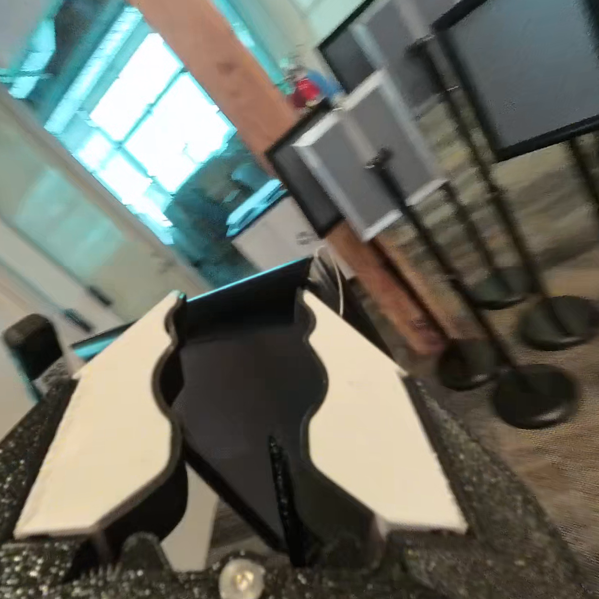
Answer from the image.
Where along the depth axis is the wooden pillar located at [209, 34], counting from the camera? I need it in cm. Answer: Roughly 120.8 cm.
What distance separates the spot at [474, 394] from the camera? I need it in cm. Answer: Roughly 152.3 cm.
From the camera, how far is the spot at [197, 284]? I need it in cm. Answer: Roughly 294.9 cm.
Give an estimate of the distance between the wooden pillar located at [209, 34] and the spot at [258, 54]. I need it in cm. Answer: Roughly 394.8 cm.
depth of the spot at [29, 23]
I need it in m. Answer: Roughly 2.313 m.
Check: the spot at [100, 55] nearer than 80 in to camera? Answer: No.
